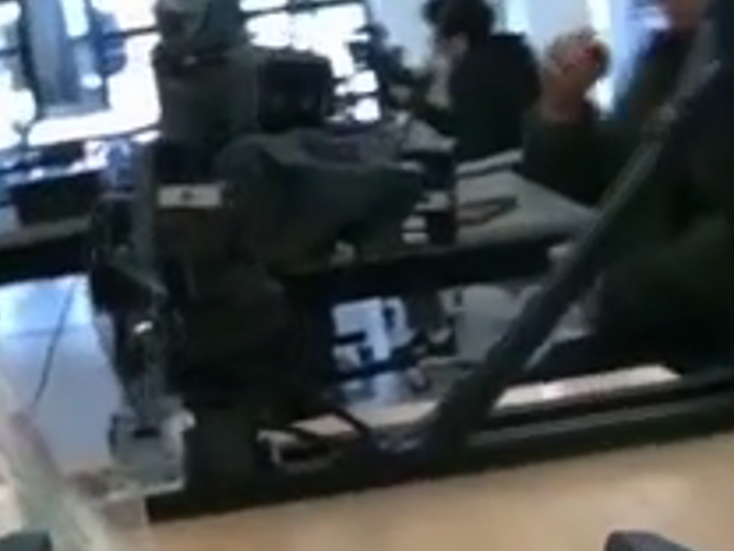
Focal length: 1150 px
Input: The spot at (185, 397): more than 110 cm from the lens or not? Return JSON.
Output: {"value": false}
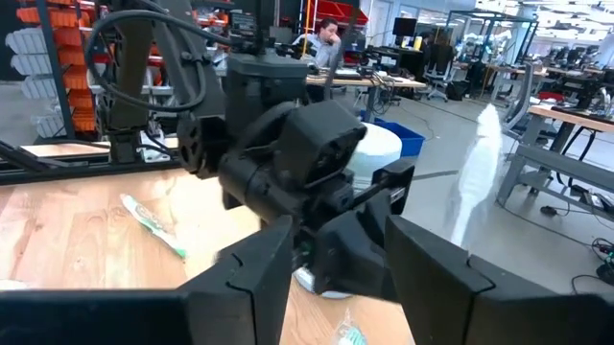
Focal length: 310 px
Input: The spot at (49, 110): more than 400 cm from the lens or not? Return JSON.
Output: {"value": false}
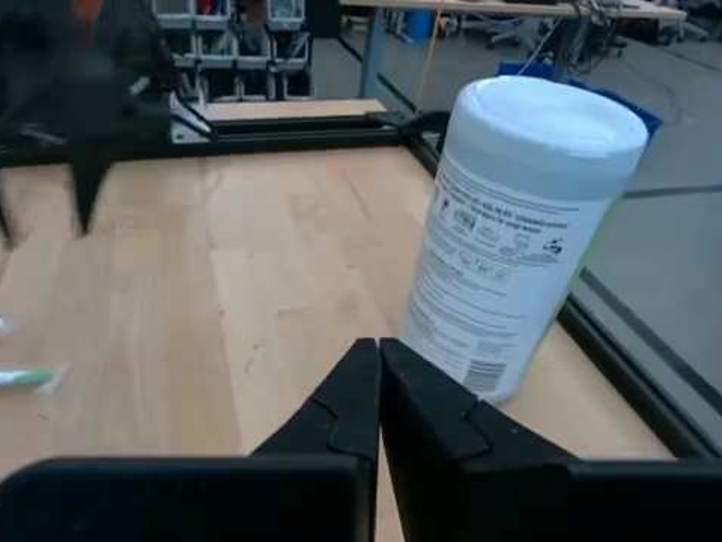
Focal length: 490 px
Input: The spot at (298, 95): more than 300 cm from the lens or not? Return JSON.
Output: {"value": false}
